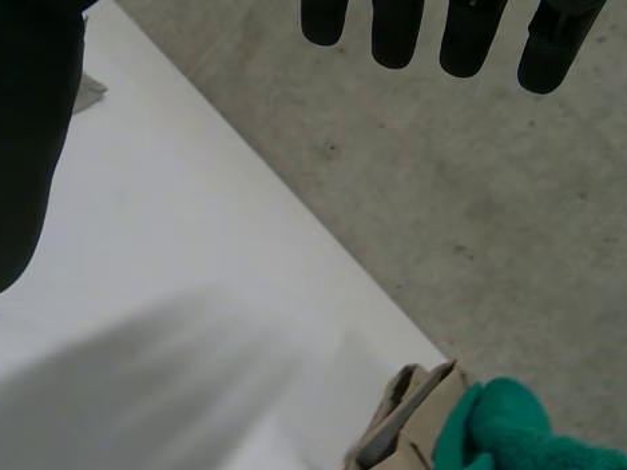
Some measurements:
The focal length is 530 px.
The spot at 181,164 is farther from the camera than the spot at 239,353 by 147 mm.
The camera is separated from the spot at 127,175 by 394 mm.
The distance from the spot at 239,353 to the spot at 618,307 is 482 mm.
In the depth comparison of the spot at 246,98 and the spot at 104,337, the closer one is the spot at 104,337.
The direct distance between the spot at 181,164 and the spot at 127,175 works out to 95 mm.
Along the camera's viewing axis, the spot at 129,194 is 377 mm out.
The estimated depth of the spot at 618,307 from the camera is 610 mm.
